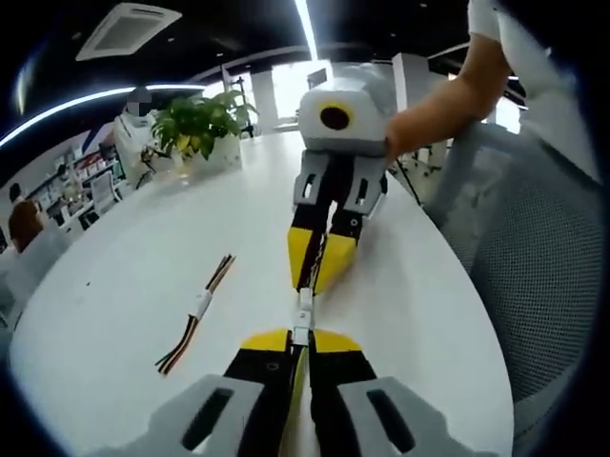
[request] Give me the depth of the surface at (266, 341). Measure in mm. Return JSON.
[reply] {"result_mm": 90}
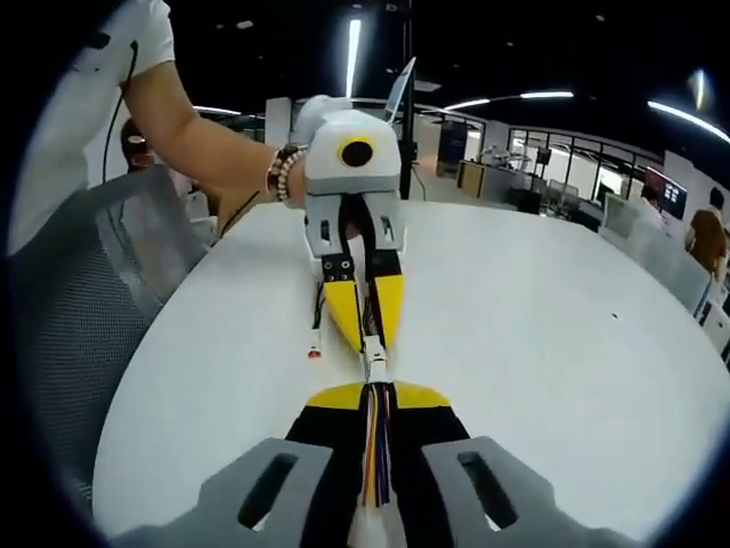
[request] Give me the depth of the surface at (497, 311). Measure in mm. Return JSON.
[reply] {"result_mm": 228}
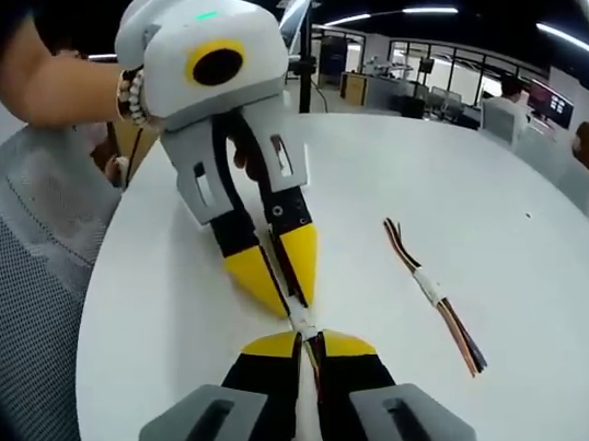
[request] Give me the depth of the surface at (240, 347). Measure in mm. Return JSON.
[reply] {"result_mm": 121}
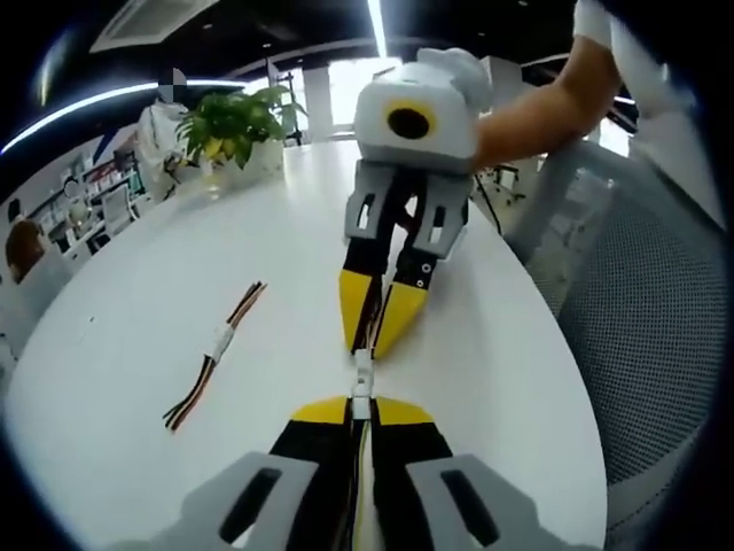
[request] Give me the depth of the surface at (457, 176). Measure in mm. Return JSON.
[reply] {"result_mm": 141}
